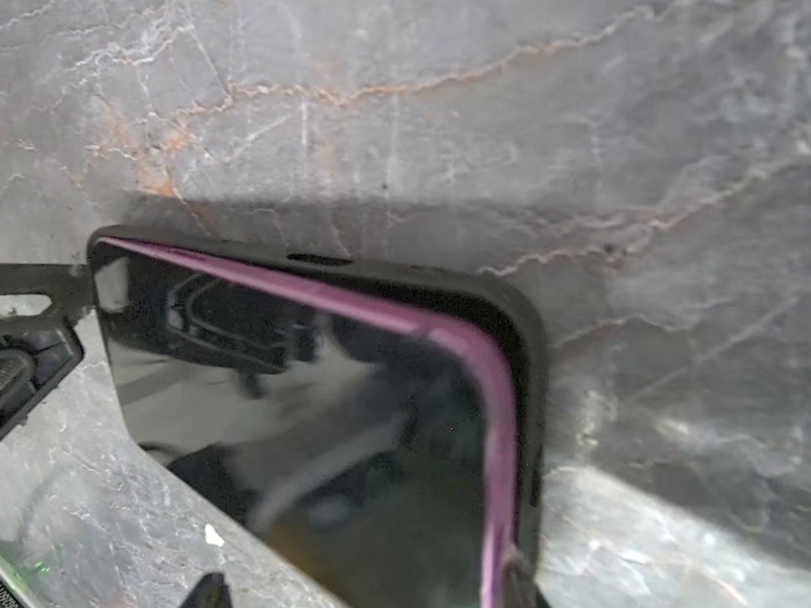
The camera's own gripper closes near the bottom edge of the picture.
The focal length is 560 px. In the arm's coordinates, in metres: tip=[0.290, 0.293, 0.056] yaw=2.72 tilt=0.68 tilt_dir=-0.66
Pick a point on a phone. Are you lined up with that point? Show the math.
Phone: at (324, 404)
Where the gripper would land, going straight down: (432, 517)
Error right in the picture: about -0.029 m
Error up in the picture: about 0.014 m
Picture right, in the arm's axes = (cos(yaw), sin(yaw)) = (cos(2.72), sin(2.72)) = (-0.912, 0.409)
Picture up, in the arm's axes = (-sin(yaw), cos(yaw)) = (-0.409, -0.912)
Move = error right * picture right + error up * picture up = -0.029 * (-0.912, 0.409) + 0.014 * (-0.409, -0.912) = (0.021, -0.025) m
Goal = tip + move = (0.290, 0.293) + (0.021, -0.025) = (0.311, 0.268) m
Length of the move = sqrt(0.021^2 + (-0.025)^2) = 0.033 m
Lined up (within 0.02 m)? 0.033 >= 0.02, so no
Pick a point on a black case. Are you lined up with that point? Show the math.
Black case: at (483, 301)
Where the gripper would land, going straight down: (432, 517)
Error right in the picture: about 0.004 m
Error up in the picture: about 0.042 m
Picture right, in the arm's axes = (cos(yaw), sin(yaw)) = (cos(2.72), sin(2.72)) = (-0.912, 0.409)
Picture up, in the arm's axes = (-sin(yaw), cos(yaw)) = (-0.409, -0.912)
Move = error right * picture right + error up * picture up = 0.004 * (-0.912, 0.409) + 0.042 * (-0.409, -0.912) = (-0.021, -0.037) m
Goal = tip + move = (0.290, 0.293) + (-0.021, -0.037) = (0.269, 0.256) m
Length of the move = sqrt((-0.021)^2 + (-0.037)^2) = 0.043 m
Lined up (within 0.02 m)? 0.043 >= 0.02, so no
